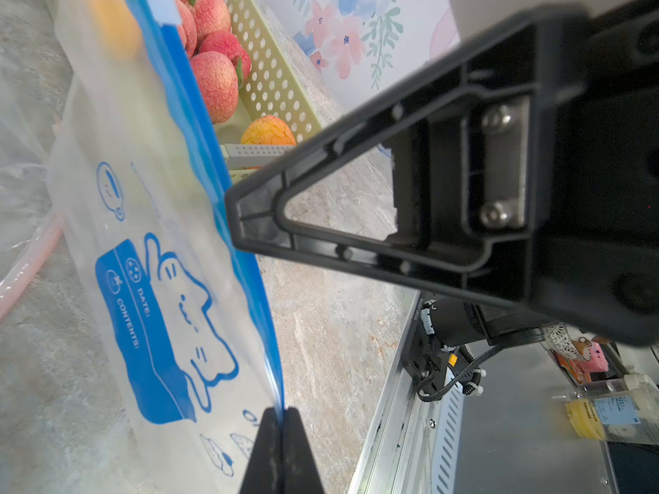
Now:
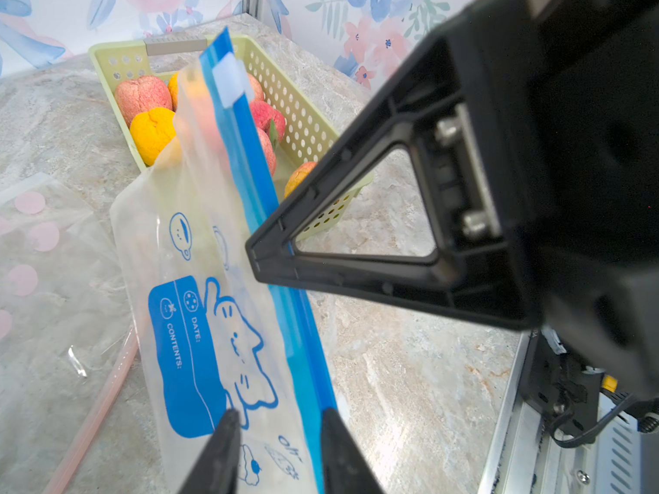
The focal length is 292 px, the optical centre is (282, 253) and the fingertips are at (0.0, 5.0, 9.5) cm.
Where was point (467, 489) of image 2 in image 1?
[360, 432]
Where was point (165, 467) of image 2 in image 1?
[69, 406]
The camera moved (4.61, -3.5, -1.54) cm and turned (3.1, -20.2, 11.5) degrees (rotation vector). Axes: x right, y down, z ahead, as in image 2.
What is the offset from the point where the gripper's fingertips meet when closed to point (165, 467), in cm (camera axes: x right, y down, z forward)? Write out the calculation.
In image 1: (69, 406)
Lens distortion: small
Without the rotation = (69, 406) rotated by (-3.1, 20.2, -11.5) degrees = (224, 427)
Disparity in x = 224 - 165 = 59 px
Pixels from centre = 224 - 282 = -58 px
Depth = (focal length · move right - pixels from centre · move ahead) / disparity = (292 · 4.61 - (-58) · (-1.54)) / 59 = (1346.12 - 89.32) / 59 = 1256.8 / 59 = 21.3 cm
Right of the camera ≈ -8.6 cm
Down from the camera ≈ 14.6 cm
Offset = (right, down, depth) - fingertips = (-8.6, 14.6, 21.3) - (0.0, 5.0, 9.5) = (-8.6, 9.6, 11.8) cm
Between the fingers? no
